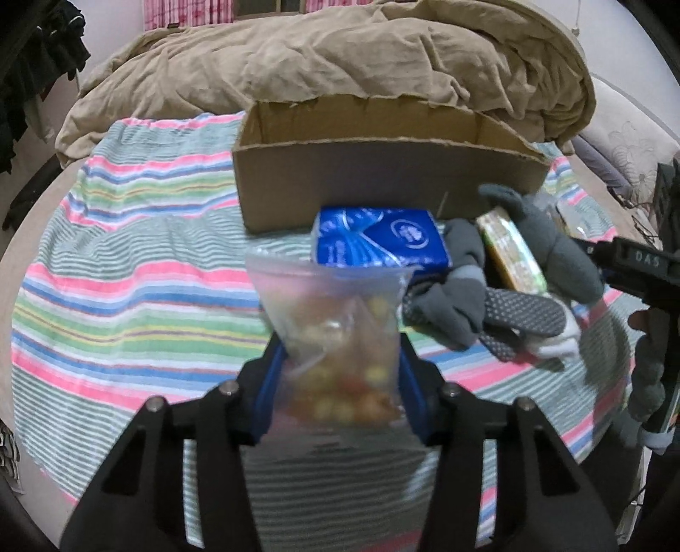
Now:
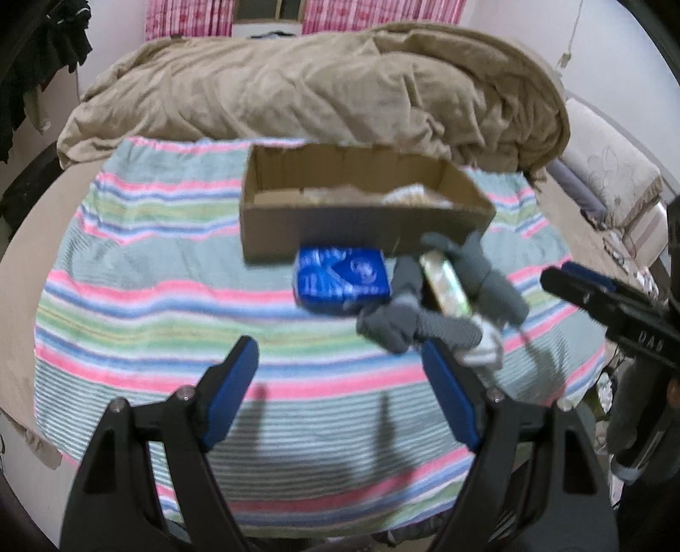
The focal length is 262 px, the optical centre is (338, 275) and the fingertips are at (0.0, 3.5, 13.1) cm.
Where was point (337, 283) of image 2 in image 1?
[374, 252]
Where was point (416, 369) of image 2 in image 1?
[490, 368]
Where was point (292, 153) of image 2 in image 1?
[302, 107]
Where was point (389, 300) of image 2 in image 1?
[447, 274]
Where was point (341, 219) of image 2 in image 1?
[373, 169]
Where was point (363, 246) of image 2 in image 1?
[403, 206]
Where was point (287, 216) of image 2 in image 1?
[301, 163]
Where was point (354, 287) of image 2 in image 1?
[398, 257]
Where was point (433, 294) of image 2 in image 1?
[499, 266]
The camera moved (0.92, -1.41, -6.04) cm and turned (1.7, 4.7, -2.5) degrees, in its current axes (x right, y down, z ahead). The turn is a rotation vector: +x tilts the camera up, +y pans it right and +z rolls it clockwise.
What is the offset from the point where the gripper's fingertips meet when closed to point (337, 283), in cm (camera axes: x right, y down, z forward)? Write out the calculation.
In image 1: (374, 252)
Lens distortion: small
Without the rotation = (374, 252) rotated by (-1.7, -4.7, 2.5) degrees = (353, 261)
Disparity in y = 261 - 283 = -22 px
Pixels from centre = 261 - 275 = -14 px
Depth = (focal length · move down - pixels from centre · move ahead) / disparity = (262 · (-1.41) - (-14) · (-6.04)) / (-22) = (-369.42 - 84.56) / (-22) = -453.98 / (-22) = 20.6 cm
Right of the camera = (x - centre x) · depth / focal length = (337 - 338) · 20.6 / 262 = -0.1 cm
Down from the camera = (y - centre y) · depth / focal length = (283 - 275) · 20.6 / 262 = 0.6 cm
From the fingertips = (right, down, depth) - fingertips = (-0.1, 0.6, 20.6) - (0.0, 3.5, 13.1) = (-0.1, -2.9, 7.5) cm
If I closed now, would that point be between the fingertips? no
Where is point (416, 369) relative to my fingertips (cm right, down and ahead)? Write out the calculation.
In image 1: (490, 368)
Lens distortion: too large to triangulate
Estimated depth ≈ 18.9 cm
Right of the camera ≈ 6.1 cm
Down from the camera ≈ 7.4 cm
From the fingertips = (right, down, depth) - fingertips = (6.1, 7.4, 18.9) - (0.0, 3.5, 13.1) = (6.1, 3.9, 5.8) cm
If I closed now, would that point be between the fingertips? no
